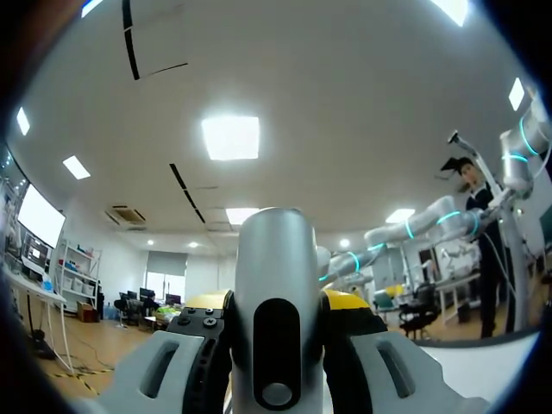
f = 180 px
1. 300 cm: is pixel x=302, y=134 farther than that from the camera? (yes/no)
No
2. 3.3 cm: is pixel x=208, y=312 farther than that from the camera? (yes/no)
Yes
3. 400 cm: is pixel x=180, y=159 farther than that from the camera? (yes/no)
No
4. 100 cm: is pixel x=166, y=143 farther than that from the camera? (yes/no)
Yes
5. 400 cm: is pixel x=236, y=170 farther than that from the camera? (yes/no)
No
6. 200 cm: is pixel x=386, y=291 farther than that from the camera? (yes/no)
Yes
